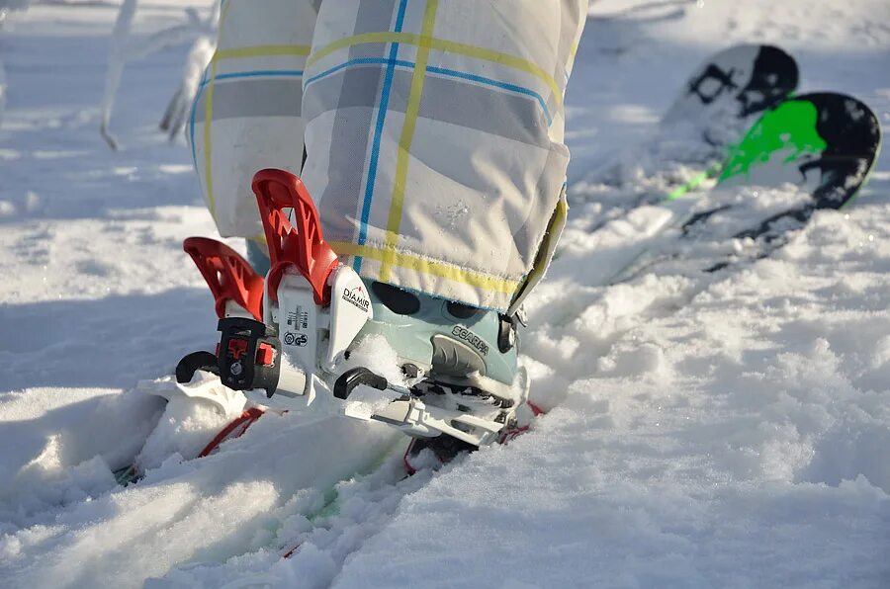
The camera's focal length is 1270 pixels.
| the ski located at (696, 129) range from camera (centimetres) | 171.8 |
| distance between the ski topsheet located at (776, 171) and the ski located at (696, 129) (centimetres) | 21.1 |
| camera depth of the ski topsheet located at (776, 171) (centimetres) | 152.9 |
| camera depth of pixel (532, 98) (centimetres) | 80.1 |
